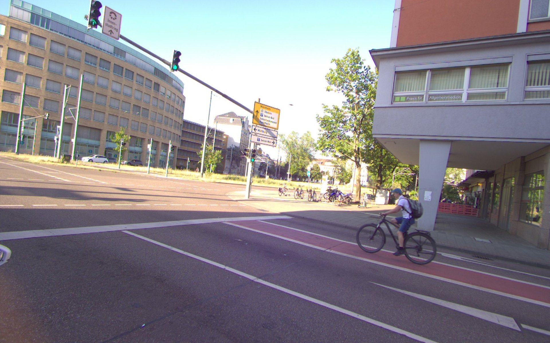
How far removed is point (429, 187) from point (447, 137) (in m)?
2.30

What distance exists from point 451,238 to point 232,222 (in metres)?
8.80

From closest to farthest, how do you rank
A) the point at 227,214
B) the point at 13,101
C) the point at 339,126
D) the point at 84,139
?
the point at 227,214, the point at 339,126, the point at 13,101, the point at 84,139

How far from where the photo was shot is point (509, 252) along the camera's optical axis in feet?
32.2

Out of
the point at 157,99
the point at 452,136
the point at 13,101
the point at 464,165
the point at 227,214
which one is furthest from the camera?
the point at 157,99

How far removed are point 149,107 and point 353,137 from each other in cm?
6122

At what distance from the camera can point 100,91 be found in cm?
5925

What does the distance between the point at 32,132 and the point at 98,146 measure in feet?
36.8

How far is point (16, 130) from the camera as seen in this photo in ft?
165

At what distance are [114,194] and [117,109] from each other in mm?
60940

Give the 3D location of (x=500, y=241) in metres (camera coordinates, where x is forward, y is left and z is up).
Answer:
(11.91, -9.46, -2.52)

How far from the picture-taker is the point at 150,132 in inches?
2848

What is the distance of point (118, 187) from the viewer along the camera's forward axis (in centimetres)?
1388

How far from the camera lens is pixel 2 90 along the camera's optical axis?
4830 cm

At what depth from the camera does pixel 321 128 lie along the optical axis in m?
27.5

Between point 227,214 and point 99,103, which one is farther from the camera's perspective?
point 99,103

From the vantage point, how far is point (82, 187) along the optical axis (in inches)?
478

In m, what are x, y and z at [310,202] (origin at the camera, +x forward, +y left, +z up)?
(23.05, -2.77, -1.80)

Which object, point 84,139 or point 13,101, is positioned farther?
point 84,139

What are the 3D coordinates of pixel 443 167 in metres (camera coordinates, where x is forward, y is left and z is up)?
(12.79, -7.57, 0.52)

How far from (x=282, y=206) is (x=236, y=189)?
10699 mm

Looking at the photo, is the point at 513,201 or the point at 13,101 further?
the point at 13,101

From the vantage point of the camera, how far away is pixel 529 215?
13.0 metres
